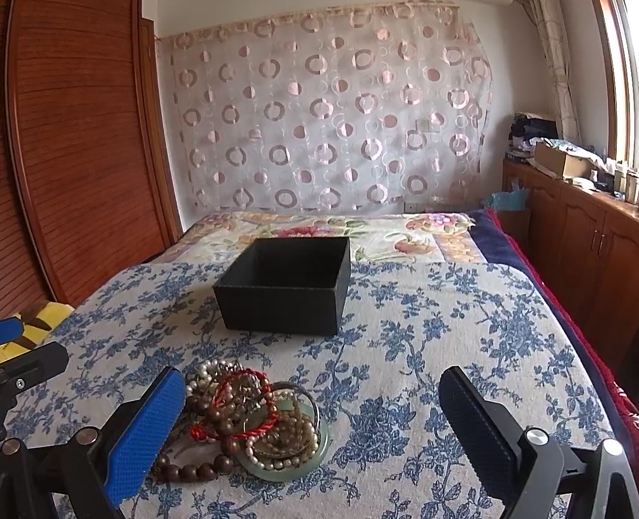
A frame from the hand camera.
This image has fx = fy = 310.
Q1. How far is the point at x=457, y=220 to the point at x=248, y=217? Measure in feet. A rough figure will do.
A1. 3 feet or so.

Q2. From the camera, how far is the point at x=457, y=220? Measure in feet. A rough figure will do.
A2. About 5 feet from the camera.

Q3. Work out how far the point at x=340, y=81 is from the camera's viewpoint. Measure in feet. A rough figure will do.
A3. Looks like 6 feet.

Q4. What distance is the point at x=248, y=217 from the camera at? Measure in feet. A rough figure will do.
A4. It's 5 feet away.

Q5. Between the point at x=389, y=499 and the point at x=340, y=81, what's the distance? Measure in feet. A rough figure will do.
A5. ~7 feet

Q6. From this vantage point, how far off is the point at x=336, y=64? Measure in feet. A rough figure will do.
A6. Approximately 6 feet.

